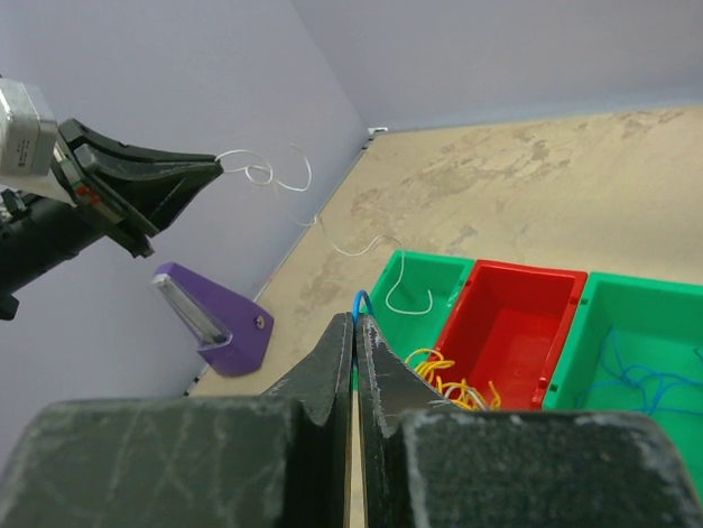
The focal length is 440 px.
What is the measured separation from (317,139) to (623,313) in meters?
0.708

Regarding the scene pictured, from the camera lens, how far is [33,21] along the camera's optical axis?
607 mm

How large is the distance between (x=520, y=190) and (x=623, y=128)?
6.37 inches

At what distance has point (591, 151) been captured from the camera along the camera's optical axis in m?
0.615

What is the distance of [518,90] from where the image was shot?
74.3cm

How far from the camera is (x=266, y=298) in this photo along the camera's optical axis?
81.2 cm

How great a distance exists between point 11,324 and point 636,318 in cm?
78.8

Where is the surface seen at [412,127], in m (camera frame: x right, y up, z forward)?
(0.130, 0.293, 0.948)

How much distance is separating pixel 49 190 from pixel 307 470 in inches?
11.92

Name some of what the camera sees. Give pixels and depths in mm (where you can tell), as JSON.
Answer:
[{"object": "blue cable", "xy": [360, 297]}, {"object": "red bin", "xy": [520, 332], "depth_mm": 496}]

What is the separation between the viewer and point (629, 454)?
3.0 cm

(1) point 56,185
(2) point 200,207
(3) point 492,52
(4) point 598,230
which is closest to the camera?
(1) point 56,185

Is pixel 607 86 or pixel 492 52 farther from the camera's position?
pixel 492 52

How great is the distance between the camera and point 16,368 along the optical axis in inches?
25.20

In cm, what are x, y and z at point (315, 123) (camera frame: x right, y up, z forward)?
(-7.6, 29.8, 94.4)

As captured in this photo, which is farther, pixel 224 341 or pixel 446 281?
pixel 224 341

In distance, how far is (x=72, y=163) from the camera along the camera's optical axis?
0.297 m

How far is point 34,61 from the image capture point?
0.611m
